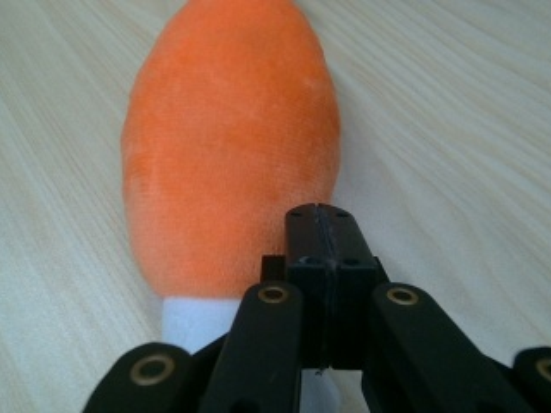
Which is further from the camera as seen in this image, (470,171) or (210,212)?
(470,171)

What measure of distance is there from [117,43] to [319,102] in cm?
12.0

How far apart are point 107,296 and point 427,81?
16.8 centimetres

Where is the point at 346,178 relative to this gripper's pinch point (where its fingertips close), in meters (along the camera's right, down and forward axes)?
(0.020, -0.018, 0.044)

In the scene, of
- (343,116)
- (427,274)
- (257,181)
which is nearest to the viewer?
(257,181)

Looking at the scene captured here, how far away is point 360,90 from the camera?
0.175 meters

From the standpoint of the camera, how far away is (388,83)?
0.579ft

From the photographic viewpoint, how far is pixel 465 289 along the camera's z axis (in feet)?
0.447

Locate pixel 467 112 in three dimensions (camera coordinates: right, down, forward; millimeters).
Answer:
(88, -43, 169)

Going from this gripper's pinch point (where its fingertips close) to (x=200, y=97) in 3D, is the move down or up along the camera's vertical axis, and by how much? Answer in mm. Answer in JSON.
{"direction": "up", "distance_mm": 42}

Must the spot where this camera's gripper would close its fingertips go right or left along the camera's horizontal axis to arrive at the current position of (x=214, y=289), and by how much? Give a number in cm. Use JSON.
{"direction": "left", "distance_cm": 2.5}

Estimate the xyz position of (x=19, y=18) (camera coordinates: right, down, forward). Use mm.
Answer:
(-137, -101, 200)

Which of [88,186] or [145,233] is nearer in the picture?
[145,233]

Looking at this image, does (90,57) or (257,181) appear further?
(90,57)

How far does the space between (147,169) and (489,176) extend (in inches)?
5.33

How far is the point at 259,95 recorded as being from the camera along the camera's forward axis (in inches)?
4.83

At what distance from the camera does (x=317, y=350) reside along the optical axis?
7.8 centimetres

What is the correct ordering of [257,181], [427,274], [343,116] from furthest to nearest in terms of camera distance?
[343,116]
[427,274]
[257,181]

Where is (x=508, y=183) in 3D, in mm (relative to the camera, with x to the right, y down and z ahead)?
(97, -10, 154)

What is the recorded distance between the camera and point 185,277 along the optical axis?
3.93 inches

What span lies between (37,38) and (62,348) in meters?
0.158

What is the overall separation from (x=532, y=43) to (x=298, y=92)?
14.2 centimetres

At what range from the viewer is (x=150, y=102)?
12.4 cm

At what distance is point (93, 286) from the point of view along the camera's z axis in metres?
0.138

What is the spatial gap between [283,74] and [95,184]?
0.296 feet

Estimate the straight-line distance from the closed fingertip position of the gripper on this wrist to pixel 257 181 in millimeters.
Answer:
21

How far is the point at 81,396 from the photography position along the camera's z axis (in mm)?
123
